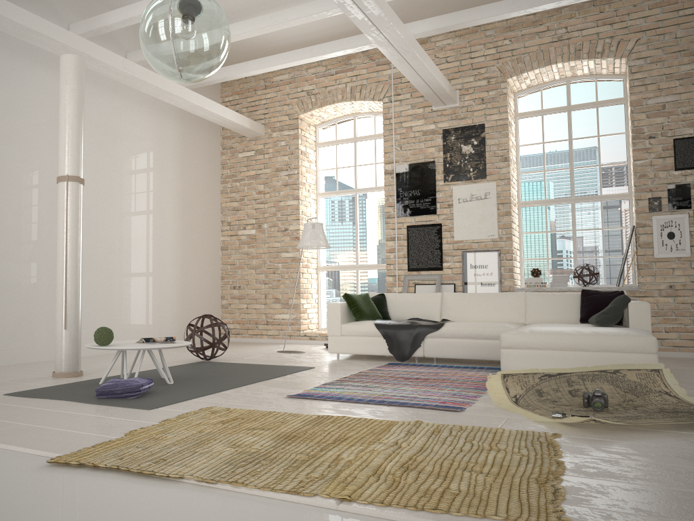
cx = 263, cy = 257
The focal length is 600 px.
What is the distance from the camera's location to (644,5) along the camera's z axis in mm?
7568

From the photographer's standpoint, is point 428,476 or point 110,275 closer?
point 428,476

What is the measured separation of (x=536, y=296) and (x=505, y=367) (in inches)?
77.6

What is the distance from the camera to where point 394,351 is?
6752mm

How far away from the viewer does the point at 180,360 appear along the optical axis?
282 inches

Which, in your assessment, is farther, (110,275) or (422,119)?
(422,119)

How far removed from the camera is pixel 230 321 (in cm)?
1041

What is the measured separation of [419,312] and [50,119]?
5133 millimetres

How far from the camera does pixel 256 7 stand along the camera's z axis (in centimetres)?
842

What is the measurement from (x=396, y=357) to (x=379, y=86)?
4.52 metres

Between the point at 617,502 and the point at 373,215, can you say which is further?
the point at 373,215

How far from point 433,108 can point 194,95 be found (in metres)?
3.47

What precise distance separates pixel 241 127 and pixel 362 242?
2741mm

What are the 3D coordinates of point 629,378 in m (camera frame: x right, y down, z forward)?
(2.58, 0.85, 4.26)

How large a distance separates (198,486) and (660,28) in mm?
8132

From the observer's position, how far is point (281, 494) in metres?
2.26

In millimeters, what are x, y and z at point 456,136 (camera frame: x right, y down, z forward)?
(2757, -1725, 8642)

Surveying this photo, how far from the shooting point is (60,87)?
588 centimetres

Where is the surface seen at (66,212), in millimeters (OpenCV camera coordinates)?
(-1881, -425, 5751)

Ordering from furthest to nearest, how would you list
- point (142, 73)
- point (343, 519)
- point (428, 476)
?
point (142, 73)
point (428, 476)
point (343, 519)

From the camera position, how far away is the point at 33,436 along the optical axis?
3231mm

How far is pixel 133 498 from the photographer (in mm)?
2276

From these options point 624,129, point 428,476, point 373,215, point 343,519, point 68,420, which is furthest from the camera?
point 373,215
